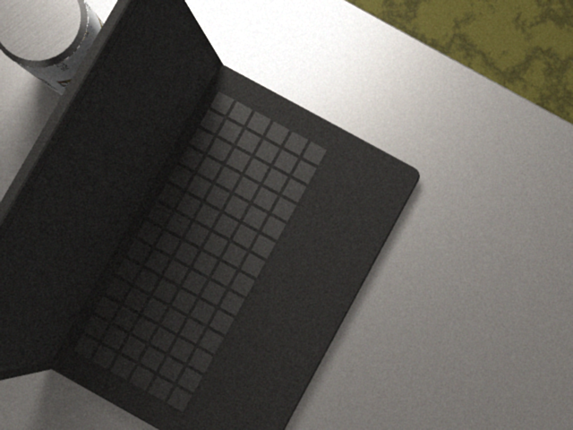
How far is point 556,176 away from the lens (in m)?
0.595

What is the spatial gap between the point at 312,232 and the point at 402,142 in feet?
0.386

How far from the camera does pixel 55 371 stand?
573 mm

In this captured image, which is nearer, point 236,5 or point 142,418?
point 142,418

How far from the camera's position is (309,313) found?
575 millimetres

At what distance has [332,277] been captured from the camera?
57.7cm

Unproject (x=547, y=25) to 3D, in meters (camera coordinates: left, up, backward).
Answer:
(-0.587, 0.426, -1.463)

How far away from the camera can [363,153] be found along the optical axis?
58.4 centimetres

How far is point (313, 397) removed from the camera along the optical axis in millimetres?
582

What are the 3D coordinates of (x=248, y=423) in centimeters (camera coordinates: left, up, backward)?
(3.3, -18.2, -56.8)

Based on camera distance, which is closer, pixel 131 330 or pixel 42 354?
pixel 42 354

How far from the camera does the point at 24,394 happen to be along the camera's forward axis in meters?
0.582

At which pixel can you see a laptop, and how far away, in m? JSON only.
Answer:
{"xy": [186, 232], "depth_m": 0.579}

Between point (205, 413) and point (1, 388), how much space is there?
0.186m

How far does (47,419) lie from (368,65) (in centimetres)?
43.2

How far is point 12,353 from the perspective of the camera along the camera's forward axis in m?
0.489

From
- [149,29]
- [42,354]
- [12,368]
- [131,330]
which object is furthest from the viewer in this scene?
[131,330]

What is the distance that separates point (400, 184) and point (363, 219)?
0.045m
